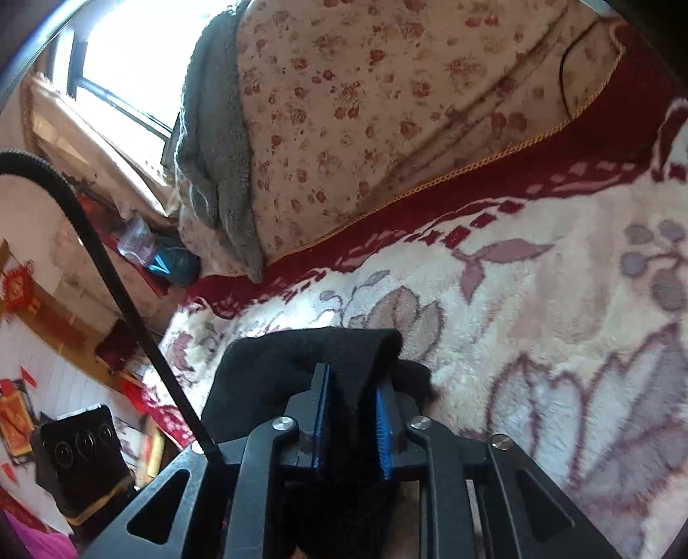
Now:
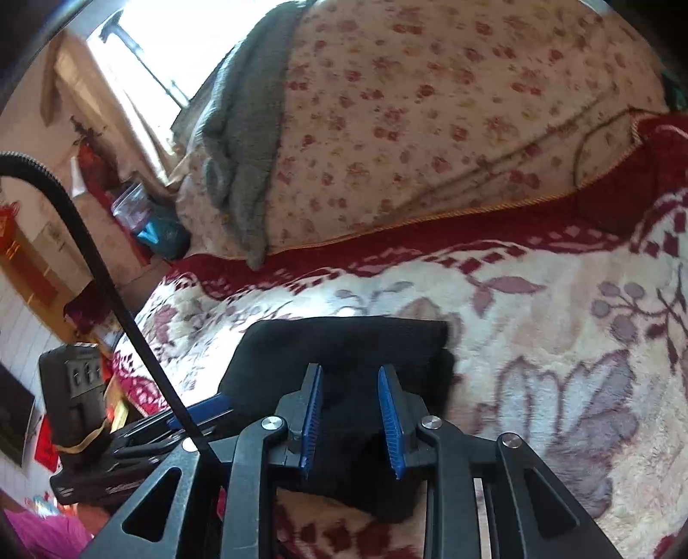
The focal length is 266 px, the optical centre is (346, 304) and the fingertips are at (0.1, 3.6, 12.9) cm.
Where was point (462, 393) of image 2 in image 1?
[441, 416]
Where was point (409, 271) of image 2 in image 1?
[388, 258]
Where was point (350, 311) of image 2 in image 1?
[330, 314]
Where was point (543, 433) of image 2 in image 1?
[554, 474]
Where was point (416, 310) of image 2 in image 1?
[395, 303]
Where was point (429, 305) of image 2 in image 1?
[409, 295]
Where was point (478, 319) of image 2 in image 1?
[465, 306]
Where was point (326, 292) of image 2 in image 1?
[312, 296]
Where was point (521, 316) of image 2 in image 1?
[522, 293]
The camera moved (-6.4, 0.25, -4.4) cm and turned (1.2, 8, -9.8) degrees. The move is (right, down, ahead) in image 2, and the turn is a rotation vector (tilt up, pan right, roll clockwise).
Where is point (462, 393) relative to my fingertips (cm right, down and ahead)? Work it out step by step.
Same point in image 1: (441, 416)
Lens distortion: too large to triangulate
Estimated depth: about 17.6 cm
Right of the camera: about 8.6 cm
Down from the camera: about 6.6 cm
Offset = (right, down, depth) - fingertips = (8.6, 6.6, 17.6) - (0.1, 3.6, 12.9) = (8.5, 3.0, 4.7) cm
Between the fingers? no
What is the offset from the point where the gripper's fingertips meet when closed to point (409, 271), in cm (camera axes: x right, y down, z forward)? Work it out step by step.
Same point in image 1: (388, 258)
Lens distortion: small
With the camera's turn undone = (388, 258) rotated by (-1.2, -8, 9.8) degrees = (357, 269)
Parallax in x = 357 - 409 = -52 px
Pixels from centre = 357 - 346 = 11 px
Depth = (focal length * move right - pixels from centre * move ahead) / parallax = (266 * (-6.4) - 11 * (-4.4)) / (-52) = (-1702.4 - (-48.4)) / (-52) = -1654 / (-52) = 31.8 cm
Right of the camera: about 7.7 cm
Down from the camera: about -4.0 cm
Offset = (right, down, depth) - fingertips = (7.7, -4.0, 31.8) - (0.1, 3.6, 12.9) = (7.6, -7.6, 18.9) cm
Between the fingers? no
